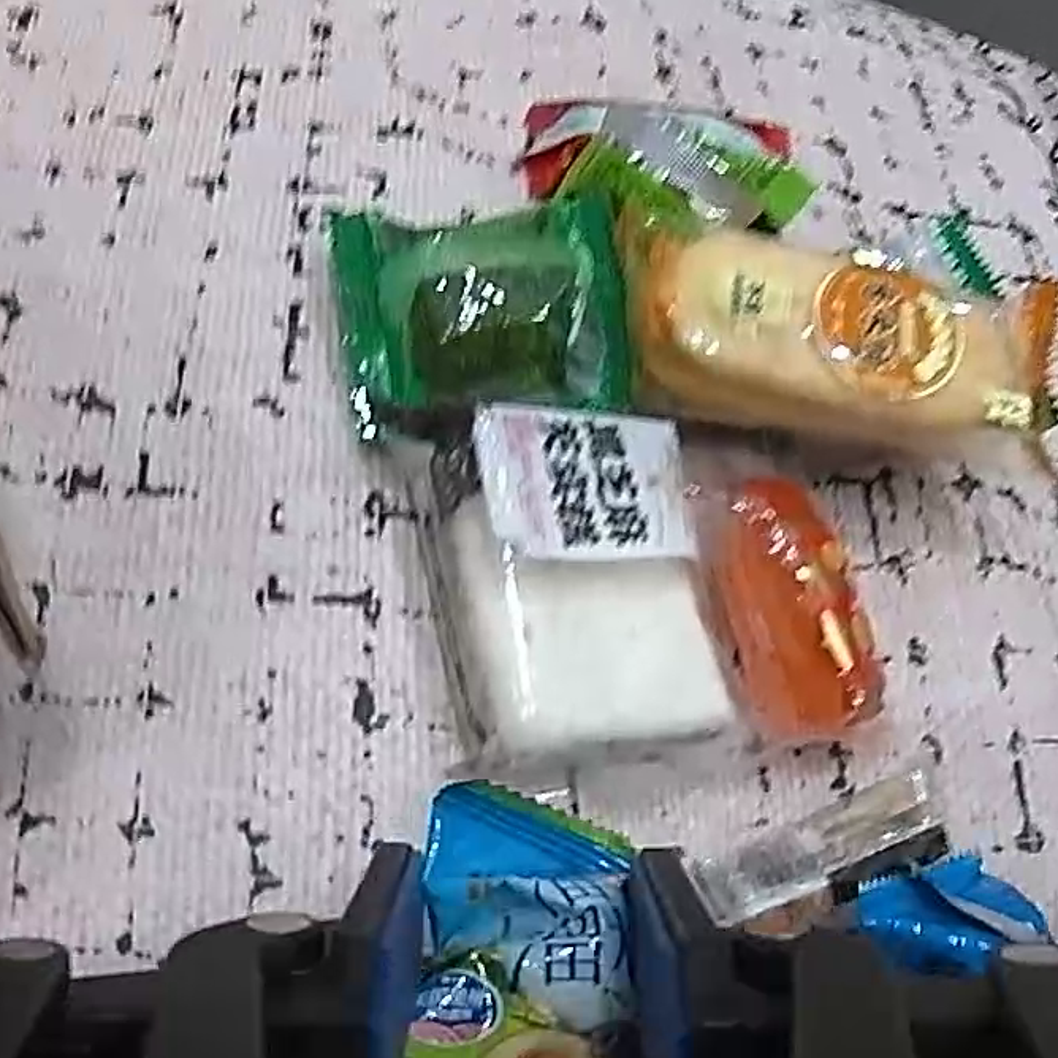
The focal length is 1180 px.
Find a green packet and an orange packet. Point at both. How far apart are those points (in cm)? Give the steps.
Green packet: pixel (488, 315), depth ≈ 22.5 cm
Orange packet: pixel (797, 616), depth ≈ 22.0 cm
Difference in the image plane ≈ 8.3 cm
Depth difference = 22.5 − 22.0 = 0.5 cm
Distance = √(difference in the image plane² + depth difference²) = √(8.3² + 0.5²) = 8.3 cm
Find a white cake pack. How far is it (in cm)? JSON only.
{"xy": [591, 585], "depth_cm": 20.7}
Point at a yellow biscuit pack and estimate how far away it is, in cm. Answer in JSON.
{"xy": [837, 339], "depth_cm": 22.8}
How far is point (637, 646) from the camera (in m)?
0.208
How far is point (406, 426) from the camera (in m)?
0.222
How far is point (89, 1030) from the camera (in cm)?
8.9
